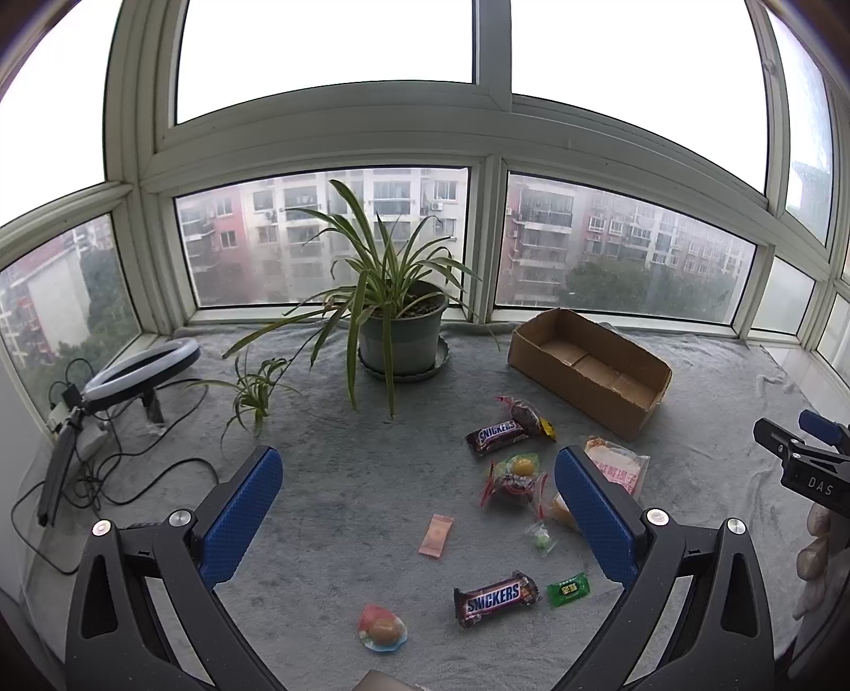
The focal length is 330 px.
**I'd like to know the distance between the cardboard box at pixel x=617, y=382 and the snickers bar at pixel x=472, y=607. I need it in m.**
around 0.439 meters

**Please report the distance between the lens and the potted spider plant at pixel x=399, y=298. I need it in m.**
around 0.469 meters

